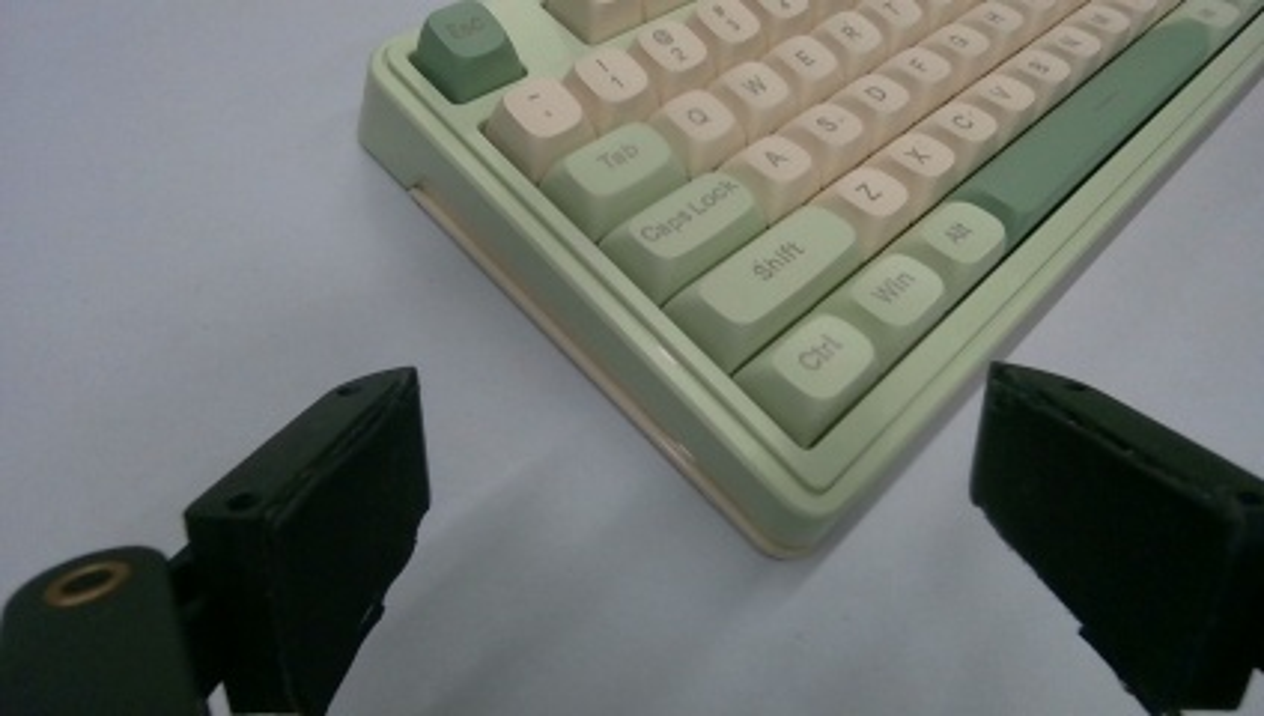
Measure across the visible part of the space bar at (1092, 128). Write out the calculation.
Real size ≈ 1.7 cm
Endpoints: (1066, 101), (1114, 151)
Apparent size = √((1114 − 1066)² + (151 − 101)²) = 69 px
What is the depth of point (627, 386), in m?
0.130
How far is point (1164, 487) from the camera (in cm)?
6.3
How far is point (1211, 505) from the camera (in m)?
0.059
